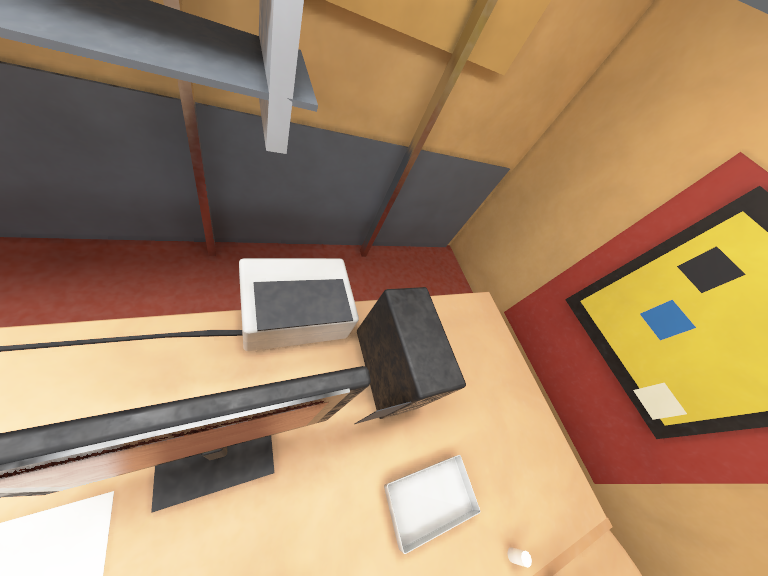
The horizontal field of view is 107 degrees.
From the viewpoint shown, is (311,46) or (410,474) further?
(311,46)

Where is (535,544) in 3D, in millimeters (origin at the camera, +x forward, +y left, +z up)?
(1257, -670, -1135)

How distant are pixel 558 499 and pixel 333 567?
3.704ft

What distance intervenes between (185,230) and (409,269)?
6.449ft

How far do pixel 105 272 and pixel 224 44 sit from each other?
1887mm

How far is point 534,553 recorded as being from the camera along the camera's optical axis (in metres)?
1.236

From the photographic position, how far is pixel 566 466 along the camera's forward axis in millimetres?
1526

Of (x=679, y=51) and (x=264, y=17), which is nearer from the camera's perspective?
(x=264, y=17)

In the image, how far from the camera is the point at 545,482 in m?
1.432

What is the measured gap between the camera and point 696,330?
1568 mm

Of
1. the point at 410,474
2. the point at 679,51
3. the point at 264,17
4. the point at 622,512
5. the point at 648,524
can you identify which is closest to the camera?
the point at 264,17

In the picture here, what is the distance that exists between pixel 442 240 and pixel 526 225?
0.940 metres

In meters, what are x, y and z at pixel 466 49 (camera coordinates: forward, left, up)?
(1.484, -0.431, 1.245)

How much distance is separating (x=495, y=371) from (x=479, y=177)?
172.0 centimetres

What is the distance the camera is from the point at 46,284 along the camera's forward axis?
68.77 inches

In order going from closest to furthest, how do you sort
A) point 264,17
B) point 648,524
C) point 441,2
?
point 264,17 < point 441,2 < point 648,524

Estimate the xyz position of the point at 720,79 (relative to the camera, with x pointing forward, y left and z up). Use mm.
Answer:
(1495, -1770, 1097)

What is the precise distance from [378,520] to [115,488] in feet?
2.909

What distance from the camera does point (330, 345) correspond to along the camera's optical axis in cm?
140.3

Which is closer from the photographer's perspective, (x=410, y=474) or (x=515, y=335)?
(x=410, y=474)

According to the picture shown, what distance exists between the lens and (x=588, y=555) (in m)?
1.356

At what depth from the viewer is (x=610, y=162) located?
194.7 centimetres

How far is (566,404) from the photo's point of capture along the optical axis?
228.0 centimetres
